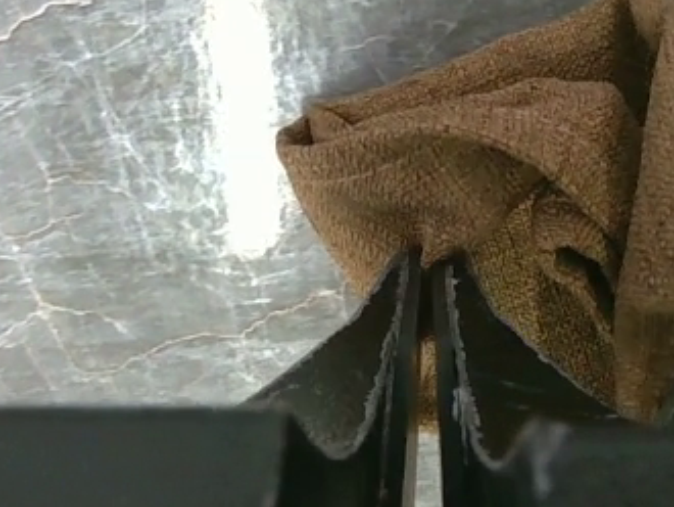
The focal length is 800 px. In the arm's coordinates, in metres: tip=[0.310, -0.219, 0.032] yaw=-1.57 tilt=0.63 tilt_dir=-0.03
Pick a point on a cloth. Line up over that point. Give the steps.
Cloth: at (603, 156)
Where the gripper would land: (426, 234)
Error right in the picture ≈ 0.028 m
Error up in the picture ≈ 0.026 m
Picture right, in the arm's axes = (cos(yaw), sin(yaw)) = (cos(-1.57), sin(-1.57)) = (0.001, -1.000)
Picture up, in the arm's axes = (-sin(yaw), cos(yaw)) = (1.000, 0.001)
Move = error right × picture right + error up × picture up = 0.028 × (0.001, -1.000) + 0.026 × (1.000, 0.001) = (0.026, -0.028) m
New position = tip + move = (0.310, -0.219) + (0.026, -0.028) = (0.336, -0.247) m
Distance to move = √(0.026² + (-0.028)²) = 0.038 m
Already lined up (within 0.02 m)? 0.038 ≥ 0.02, so no
